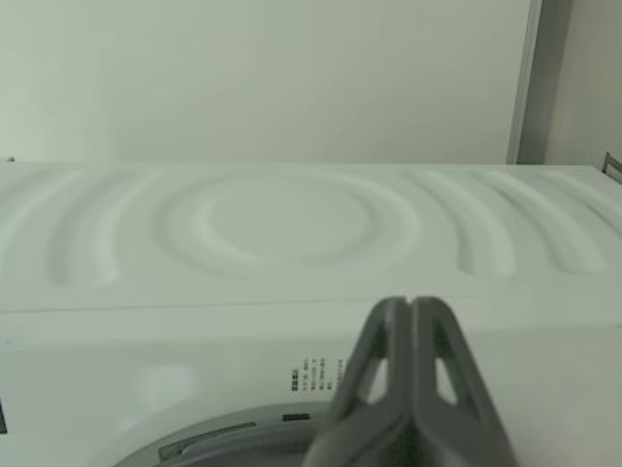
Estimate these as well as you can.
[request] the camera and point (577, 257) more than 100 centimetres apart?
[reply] no
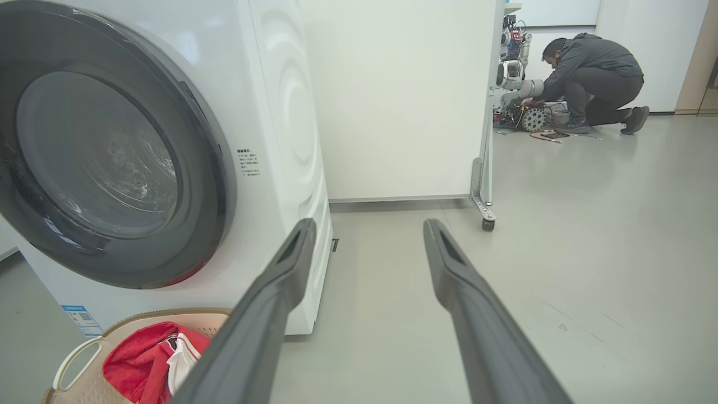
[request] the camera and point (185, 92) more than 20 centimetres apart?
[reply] yes
